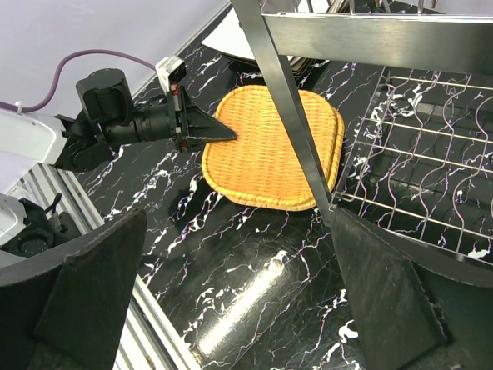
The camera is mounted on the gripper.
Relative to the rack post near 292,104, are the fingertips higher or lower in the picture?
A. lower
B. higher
A
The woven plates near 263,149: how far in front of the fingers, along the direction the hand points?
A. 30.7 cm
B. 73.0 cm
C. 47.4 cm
A
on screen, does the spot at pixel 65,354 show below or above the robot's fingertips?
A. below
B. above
A
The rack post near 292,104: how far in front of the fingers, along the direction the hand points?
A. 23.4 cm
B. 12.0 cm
B
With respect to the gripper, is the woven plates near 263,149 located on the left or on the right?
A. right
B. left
A
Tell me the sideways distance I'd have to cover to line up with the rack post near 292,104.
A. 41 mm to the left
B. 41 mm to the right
B
